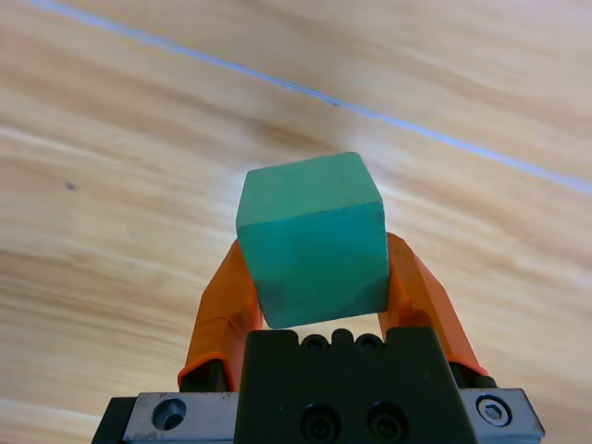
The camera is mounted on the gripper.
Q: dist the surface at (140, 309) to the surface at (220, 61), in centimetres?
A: 16.5 centimeters
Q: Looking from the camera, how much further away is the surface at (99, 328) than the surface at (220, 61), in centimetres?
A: 7.2 centimeters
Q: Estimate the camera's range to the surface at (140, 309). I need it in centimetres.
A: 24.2 centimeters
